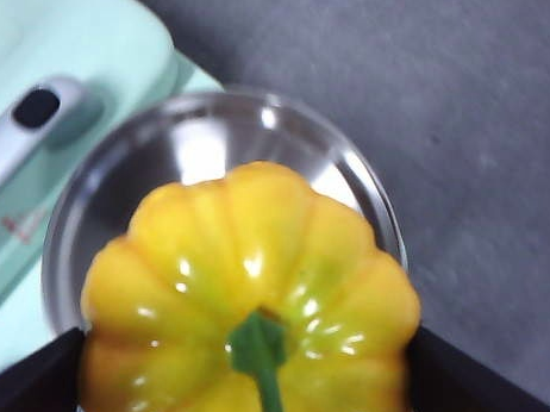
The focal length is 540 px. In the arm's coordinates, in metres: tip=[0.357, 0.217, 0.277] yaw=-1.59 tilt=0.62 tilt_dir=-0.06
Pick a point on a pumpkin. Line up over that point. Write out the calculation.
Pumpkin: at (250, 329)
Where the gripper would land: (247, 343)
Error right in the picture ≈ -0.001 m
Error up in the picture ≈ 0.002 m
Picture right, in the arm's axes = (cos(yaw), sin(yaw)) = (cos(-1.59), sin(-1.59)) = (-0.019, -1.000)
Picture up, in the arm's axes = (-sin(yaw), cos(yaw)) = (1.000, -0.019)
Move = error right · picture right + error up · picture up = -0.001 · (-0.019, -1.000) + 0.002 · (1.000, -0.019) = (0.002, 0.001) m
Goal = tip + move = (0.357, 0.217) + (0.002, 0.001) = (0.359, 0.218) m
Distance to move = √(0.002² + 0.001²) = 0.002 m
Lined up before the move (within 0.02 m)? 0.002 < 0.02, so yes
